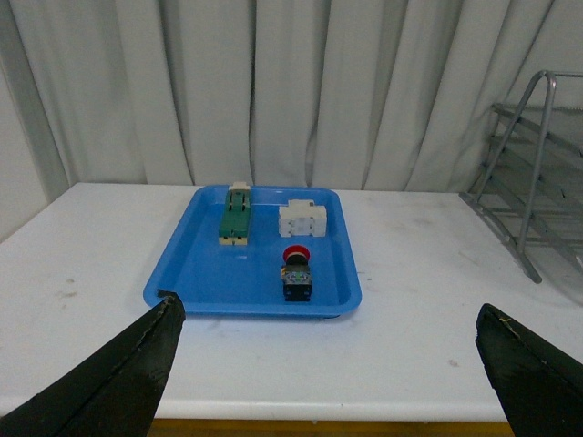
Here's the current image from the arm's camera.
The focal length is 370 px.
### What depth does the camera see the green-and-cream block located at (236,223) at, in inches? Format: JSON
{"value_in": 22.0}

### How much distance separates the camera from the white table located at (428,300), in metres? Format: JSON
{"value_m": 0.479}

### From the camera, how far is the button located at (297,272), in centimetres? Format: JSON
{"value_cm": 46.0}

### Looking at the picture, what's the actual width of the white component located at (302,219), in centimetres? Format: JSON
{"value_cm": 7.3}

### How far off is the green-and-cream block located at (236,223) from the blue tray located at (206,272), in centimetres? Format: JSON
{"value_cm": 9.4}

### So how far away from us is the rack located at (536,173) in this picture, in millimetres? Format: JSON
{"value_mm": 508}

